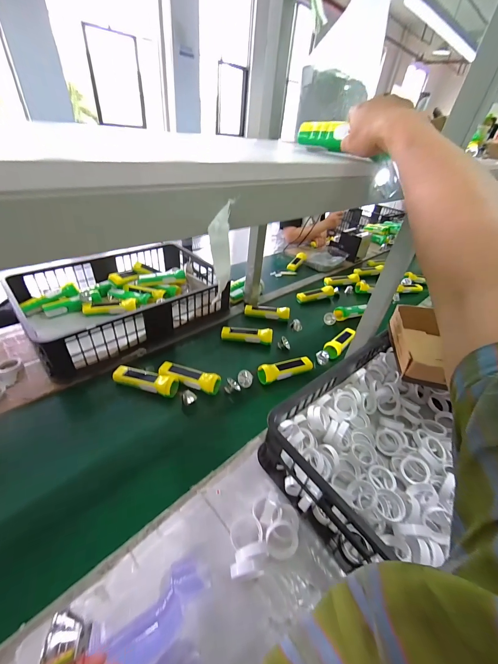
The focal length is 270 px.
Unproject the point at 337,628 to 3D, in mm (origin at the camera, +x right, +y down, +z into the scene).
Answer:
(67, 224, 203)

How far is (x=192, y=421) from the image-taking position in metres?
0.68

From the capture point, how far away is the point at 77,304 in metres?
0.91

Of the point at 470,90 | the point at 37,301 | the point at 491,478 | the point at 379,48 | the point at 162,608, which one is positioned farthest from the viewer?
the point at 37,301

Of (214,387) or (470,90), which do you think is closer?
(470,90)

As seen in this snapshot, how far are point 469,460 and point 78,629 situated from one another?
35.5 centimetres

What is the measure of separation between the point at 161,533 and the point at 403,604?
421 mm

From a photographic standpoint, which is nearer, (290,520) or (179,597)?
(179,597)

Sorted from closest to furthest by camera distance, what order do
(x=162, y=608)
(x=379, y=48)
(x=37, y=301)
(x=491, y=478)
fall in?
(x=491, y=478) → (x=162, y=608) → (x=379, y=48) → (x=37, y=301)

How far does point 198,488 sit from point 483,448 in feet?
1.61

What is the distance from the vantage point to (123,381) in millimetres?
690

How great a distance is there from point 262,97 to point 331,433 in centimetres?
83.6

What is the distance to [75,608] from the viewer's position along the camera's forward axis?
1.230ft

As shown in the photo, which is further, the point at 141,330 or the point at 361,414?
the point at 141,330

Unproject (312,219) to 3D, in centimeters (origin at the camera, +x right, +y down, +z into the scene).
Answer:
(40.8, -72.1, 172.5)

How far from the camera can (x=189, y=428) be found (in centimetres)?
66.7

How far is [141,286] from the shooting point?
0.98 meters

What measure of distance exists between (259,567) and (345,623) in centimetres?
26.4

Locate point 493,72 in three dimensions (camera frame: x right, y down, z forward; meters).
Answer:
(0.361, -0.384, 0.398)

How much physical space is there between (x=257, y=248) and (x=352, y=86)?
18.25 inches

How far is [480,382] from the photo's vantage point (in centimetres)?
17.2

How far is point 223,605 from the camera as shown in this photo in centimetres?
39.8

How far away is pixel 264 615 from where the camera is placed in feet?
1.31
